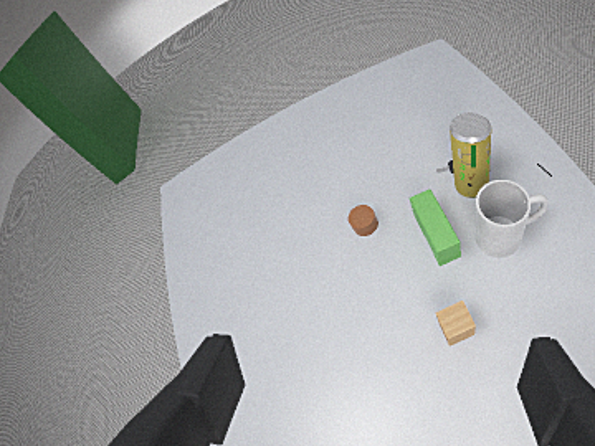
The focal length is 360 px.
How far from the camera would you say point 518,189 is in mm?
377

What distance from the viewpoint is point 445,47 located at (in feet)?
2.24

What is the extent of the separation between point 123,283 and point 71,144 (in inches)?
43.10

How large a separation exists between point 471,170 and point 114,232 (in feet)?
8.13

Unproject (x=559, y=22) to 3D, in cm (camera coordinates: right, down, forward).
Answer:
(164.9, -144.0, 170.9)

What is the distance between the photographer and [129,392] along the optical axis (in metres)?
1.68

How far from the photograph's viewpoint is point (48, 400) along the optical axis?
1.98 m

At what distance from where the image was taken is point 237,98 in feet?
8.16

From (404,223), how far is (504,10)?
7.973ft

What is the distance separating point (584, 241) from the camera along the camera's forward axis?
38.2 cm

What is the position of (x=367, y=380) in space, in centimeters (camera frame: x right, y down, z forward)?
(8.5, 20.4, 42.9)

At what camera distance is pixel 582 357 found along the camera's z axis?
318mm

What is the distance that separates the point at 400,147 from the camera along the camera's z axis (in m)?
0.59

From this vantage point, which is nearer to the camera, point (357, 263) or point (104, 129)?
point (357, 263)

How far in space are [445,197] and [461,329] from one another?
0.22 metres
